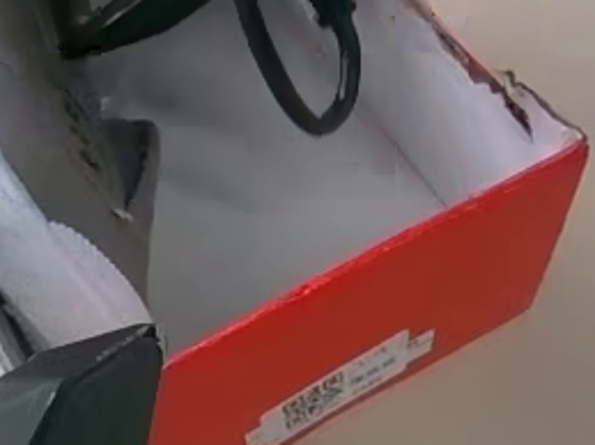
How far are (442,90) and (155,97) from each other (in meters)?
0.115

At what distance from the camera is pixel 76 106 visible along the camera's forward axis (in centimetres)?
29.5

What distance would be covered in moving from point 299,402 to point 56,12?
16.5cm

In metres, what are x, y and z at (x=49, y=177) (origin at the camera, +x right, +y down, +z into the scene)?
(-0.065, -0.011, 0.250)

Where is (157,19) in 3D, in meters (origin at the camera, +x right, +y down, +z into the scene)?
(-0.041, -0.060, 0.284)

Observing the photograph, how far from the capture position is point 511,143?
0.241 metres

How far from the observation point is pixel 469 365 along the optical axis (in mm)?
275

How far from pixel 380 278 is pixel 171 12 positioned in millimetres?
117

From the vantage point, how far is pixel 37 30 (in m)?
0.304

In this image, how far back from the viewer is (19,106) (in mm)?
263

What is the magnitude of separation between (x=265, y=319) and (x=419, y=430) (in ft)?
0.295

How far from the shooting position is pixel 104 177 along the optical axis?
282 millimetres

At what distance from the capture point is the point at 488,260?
0.237 meters

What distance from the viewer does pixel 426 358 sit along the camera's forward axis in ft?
0.882

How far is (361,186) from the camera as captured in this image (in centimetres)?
30.9

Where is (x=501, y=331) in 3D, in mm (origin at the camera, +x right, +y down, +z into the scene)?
(65, 35, 280)
